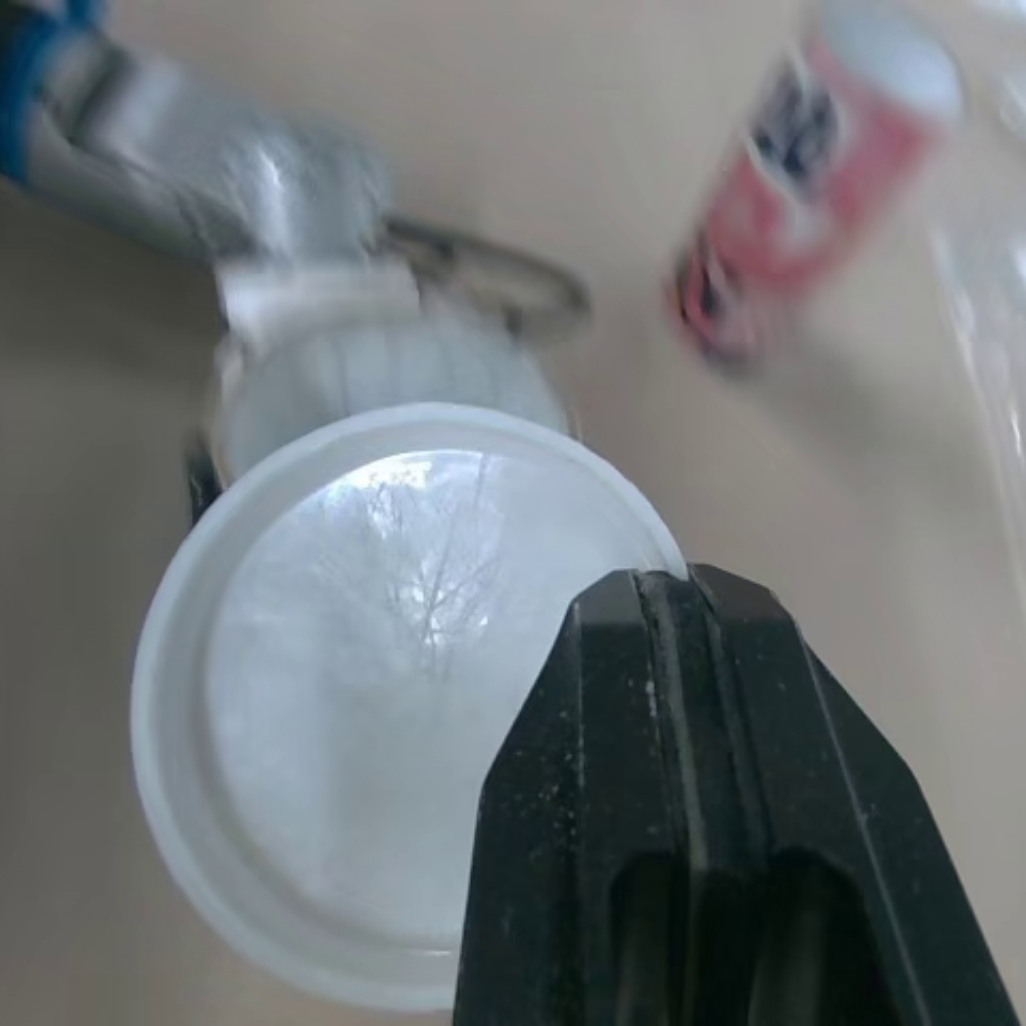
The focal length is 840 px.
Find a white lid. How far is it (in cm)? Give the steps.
Location: (355, 618)
Opposite edges: (227, 939), (509, 418)
Size in the image = sqrt((509 - 227)**2 + (939 - 418)**2) = 592 px
Real size ~ 6.8 cm
Distance from the camera = focal length * real size / size in the image = 840 * 6.8 / 592 = 9.6 cm
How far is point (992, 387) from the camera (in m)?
0.455
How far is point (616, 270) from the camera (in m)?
0.403
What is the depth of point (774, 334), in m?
0.394
